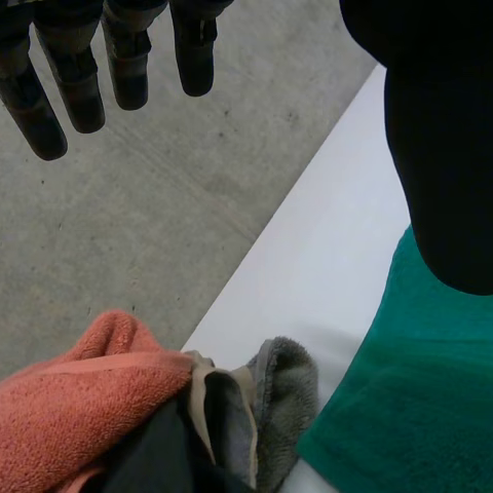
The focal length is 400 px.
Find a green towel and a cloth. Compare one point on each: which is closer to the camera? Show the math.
Green towel: pixel (429, 413), depth ≈ 22.1 cm
Cloth: pixel (283, 369), depth ≈ 30.8 cm
Compare the depths: 22.1 < 30.8
Answer: green towel
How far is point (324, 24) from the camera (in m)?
0.724
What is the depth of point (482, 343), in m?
0.224
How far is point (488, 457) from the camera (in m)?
0.187
